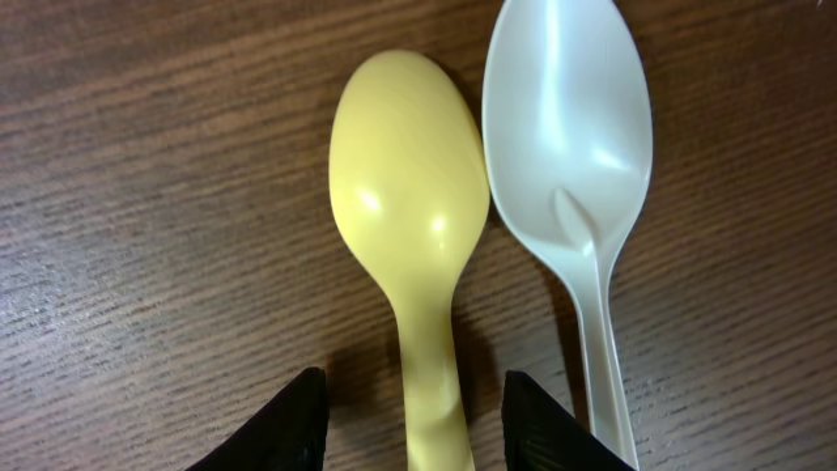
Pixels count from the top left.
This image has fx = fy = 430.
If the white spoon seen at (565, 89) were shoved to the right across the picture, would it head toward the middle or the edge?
The edge.

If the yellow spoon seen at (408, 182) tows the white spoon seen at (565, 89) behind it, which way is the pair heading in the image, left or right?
Left.

